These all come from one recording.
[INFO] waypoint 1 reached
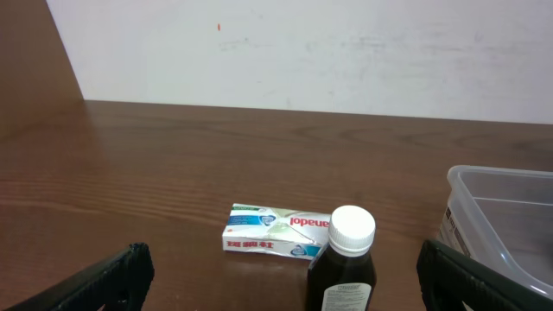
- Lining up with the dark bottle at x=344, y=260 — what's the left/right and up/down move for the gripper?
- 4.5 centimeters to the right / 7.3 centimeters down
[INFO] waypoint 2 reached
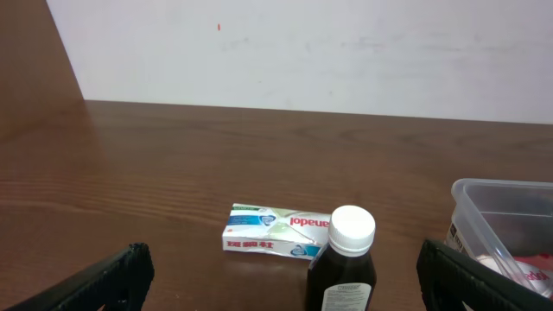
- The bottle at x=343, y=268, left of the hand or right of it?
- right
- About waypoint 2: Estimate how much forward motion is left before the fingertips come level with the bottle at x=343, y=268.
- 6.7 centimeters
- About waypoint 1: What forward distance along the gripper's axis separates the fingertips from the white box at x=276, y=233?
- 14.8 centimeters
